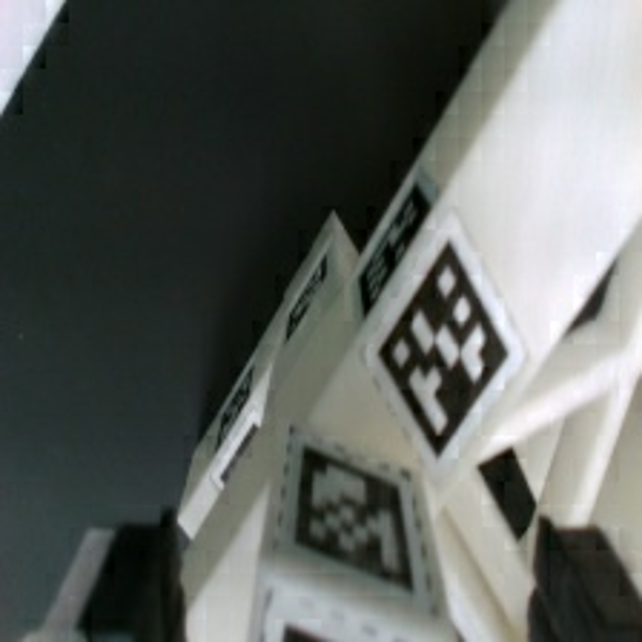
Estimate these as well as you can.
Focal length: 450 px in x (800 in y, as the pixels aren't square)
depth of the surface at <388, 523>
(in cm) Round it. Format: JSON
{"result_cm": 8}

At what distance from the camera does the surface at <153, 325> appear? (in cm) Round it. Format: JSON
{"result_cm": 20}

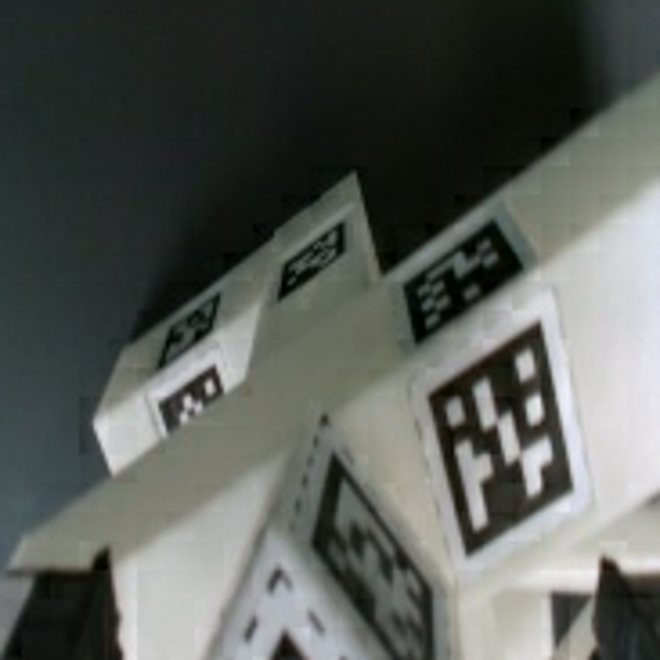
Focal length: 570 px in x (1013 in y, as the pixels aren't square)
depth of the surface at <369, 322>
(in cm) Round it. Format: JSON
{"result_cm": 12}

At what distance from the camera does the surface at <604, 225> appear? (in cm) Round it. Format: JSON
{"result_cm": 9}

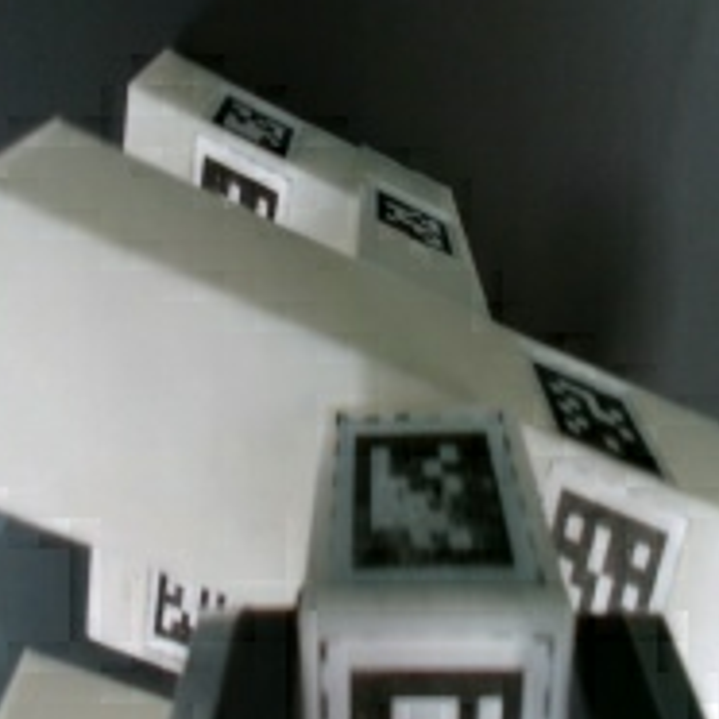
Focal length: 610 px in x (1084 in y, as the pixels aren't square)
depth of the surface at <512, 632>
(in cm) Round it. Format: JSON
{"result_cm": 7}

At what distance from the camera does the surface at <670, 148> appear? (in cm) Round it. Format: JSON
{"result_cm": 19}

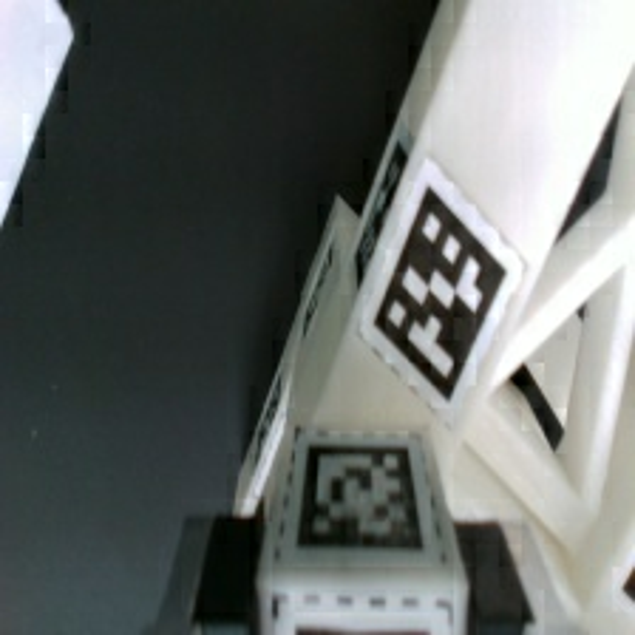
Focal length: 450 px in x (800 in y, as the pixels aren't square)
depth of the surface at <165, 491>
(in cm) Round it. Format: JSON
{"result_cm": 22}

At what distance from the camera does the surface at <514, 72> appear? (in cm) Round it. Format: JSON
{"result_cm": 9}

